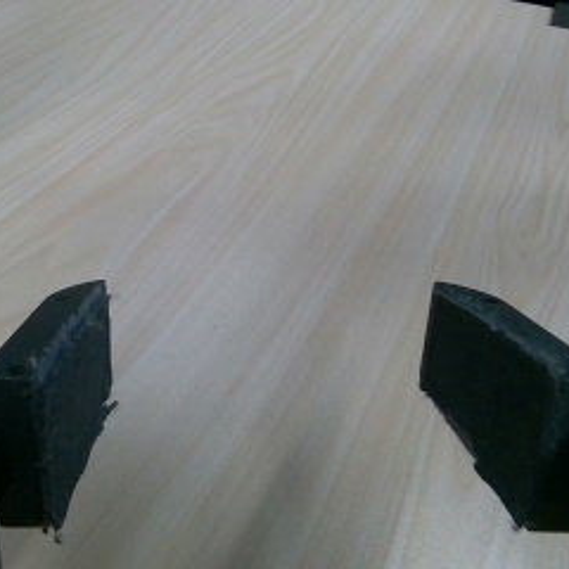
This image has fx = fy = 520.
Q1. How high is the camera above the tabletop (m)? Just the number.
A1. 0.166

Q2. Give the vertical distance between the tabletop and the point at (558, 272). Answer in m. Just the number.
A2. 0.000

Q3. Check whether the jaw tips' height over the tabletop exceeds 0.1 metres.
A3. no

